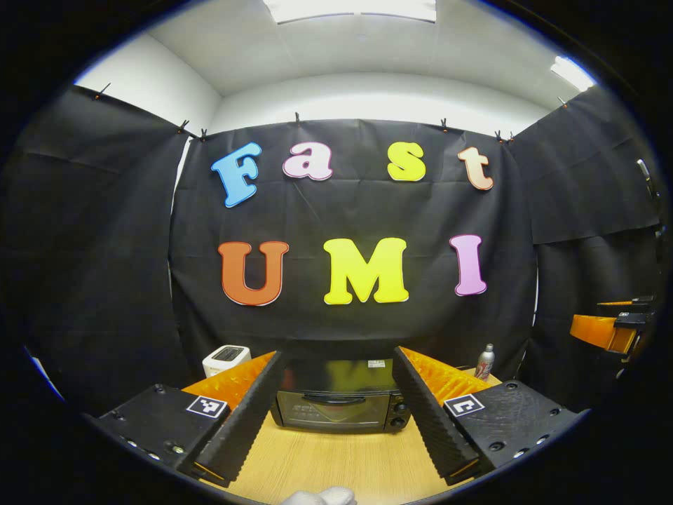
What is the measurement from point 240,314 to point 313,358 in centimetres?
34.0

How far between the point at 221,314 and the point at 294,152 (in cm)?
86.7

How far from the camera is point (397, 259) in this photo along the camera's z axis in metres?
0.855

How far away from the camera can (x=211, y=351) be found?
29.98 inches

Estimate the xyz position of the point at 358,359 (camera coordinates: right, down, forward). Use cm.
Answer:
(8.2, 46.2, 76.1)

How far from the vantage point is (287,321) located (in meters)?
0.793

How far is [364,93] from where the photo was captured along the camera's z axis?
107.5 centimetres

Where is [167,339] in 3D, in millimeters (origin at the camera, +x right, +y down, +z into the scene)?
(-688, 391, 645)

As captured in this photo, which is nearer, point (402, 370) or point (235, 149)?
point (402, 370)

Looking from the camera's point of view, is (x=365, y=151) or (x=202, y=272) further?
(x=365, y=151)

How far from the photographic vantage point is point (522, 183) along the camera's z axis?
0.871 metres

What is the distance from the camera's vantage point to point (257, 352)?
0.760m

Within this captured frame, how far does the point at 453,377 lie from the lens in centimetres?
9.0

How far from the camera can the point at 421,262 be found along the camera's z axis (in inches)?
33.27

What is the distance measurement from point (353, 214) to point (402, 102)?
94.3 centimetres

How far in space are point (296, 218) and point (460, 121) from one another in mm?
1156

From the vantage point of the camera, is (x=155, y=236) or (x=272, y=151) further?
(x=272, y=151)

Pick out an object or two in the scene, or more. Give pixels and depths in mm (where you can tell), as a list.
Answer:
- black electric oven (340, 401): 362 mm
- wooden table (329, 463)
- white toaster (225, 360): 563 mm
- small metal bottle (485, 361): 521 mm
